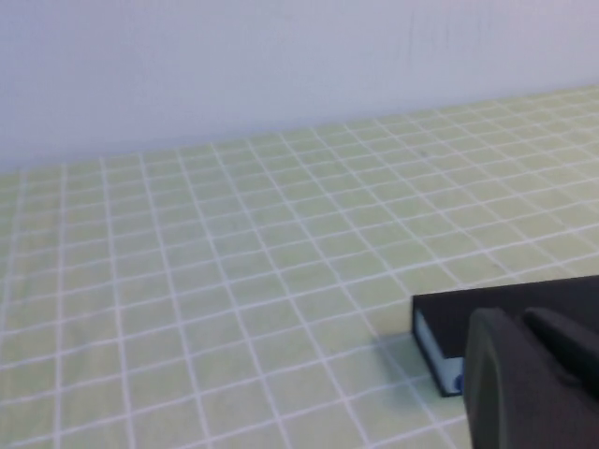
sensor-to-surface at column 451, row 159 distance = 71.0 cm.
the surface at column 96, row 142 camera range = 76.0 cm.
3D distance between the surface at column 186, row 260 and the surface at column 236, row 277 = 6.0 cm.
